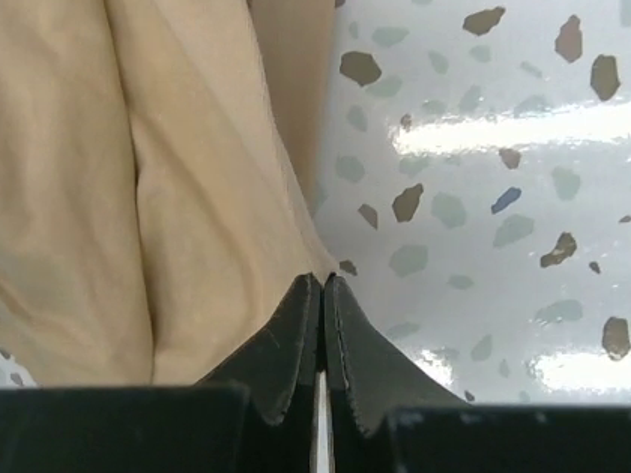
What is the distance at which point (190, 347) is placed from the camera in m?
0.301

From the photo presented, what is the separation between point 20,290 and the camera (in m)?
0.296

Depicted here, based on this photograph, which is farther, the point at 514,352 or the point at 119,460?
the point at 514,352

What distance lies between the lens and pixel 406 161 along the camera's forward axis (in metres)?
0.285

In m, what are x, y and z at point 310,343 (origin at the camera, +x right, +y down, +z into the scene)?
(-0.001, 0.018, 0.102)

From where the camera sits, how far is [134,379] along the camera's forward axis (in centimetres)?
29.8

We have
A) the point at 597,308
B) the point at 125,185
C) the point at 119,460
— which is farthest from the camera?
the point at 125,185

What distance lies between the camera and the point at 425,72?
0.916 feet

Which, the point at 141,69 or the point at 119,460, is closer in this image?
the point at 119,460

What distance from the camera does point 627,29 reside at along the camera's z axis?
256mm

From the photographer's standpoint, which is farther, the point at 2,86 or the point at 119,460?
the point at 2,86

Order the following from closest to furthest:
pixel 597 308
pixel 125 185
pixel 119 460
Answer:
pixel 119 460
pixel 597 308
pixel 125 185

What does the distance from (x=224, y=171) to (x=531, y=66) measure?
149 millimetres

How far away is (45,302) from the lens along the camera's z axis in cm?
29.3

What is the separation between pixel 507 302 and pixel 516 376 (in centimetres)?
3.5

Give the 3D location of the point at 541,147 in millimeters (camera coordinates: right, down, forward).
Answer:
(104, -41, 269)

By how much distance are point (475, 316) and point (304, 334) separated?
0.196 meters

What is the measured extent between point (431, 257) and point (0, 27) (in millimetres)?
229

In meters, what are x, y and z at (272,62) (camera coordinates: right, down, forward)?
(-0.020, -0.083, 0.279)

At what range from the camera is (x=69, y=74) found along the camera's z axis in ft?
0.908

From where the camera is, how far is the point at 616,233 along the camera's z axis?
0.263 metres

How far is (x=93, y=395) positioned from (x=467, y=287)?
262mm

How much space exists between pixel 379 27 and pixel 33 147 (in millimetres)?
172
